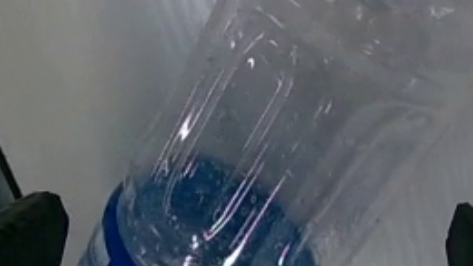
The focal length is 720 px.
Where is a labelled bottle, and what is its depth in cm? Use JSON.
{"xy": [282, 146], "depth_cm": 21.1}
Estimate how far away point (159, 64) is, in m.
0.216
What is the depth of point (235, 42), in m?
0.207
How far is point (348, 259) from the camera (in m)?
0.228
